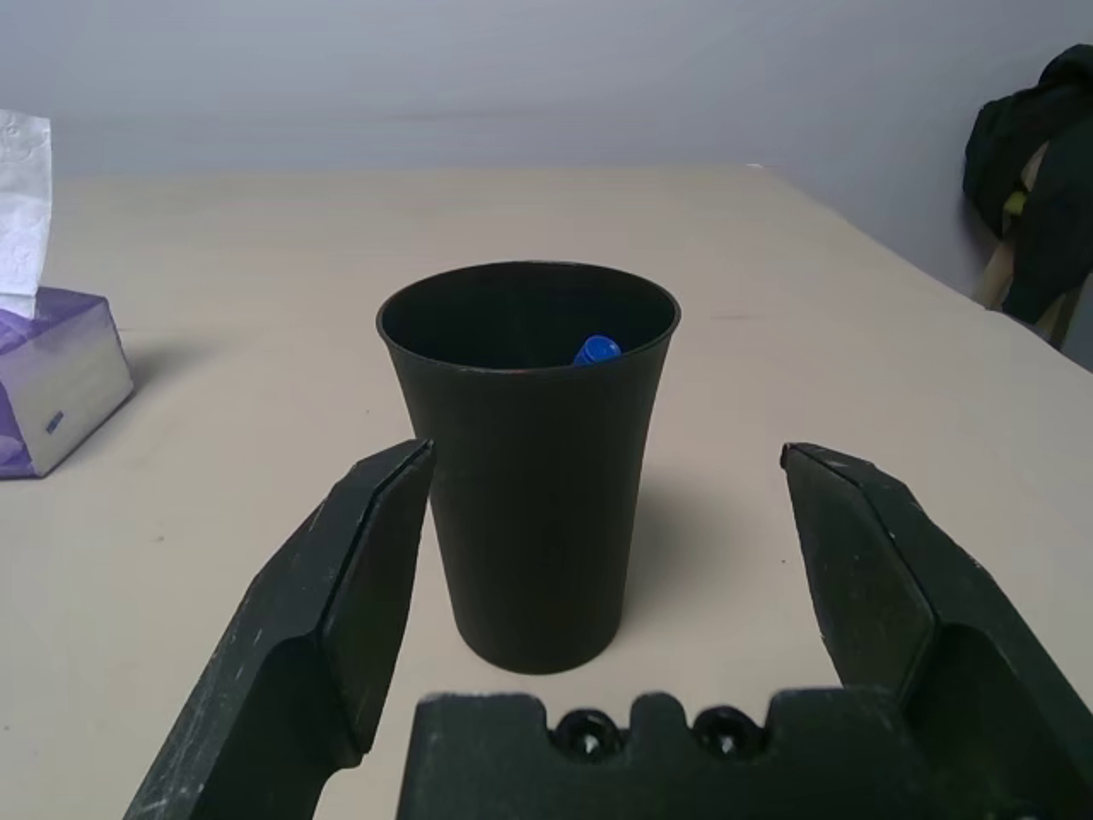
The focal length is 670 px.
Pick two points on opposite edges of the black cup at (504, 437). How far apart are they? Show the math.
Physical size ~ 12.9 cm
Edges: (465, 640), (539, 261)
Size in the image = sqrt((539 - 465)**2 + (640 - 261)**2) = 386 px
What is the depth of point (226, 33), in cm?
117.2
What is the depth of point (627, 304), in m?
0.211
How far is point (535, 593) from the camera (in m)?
0.201
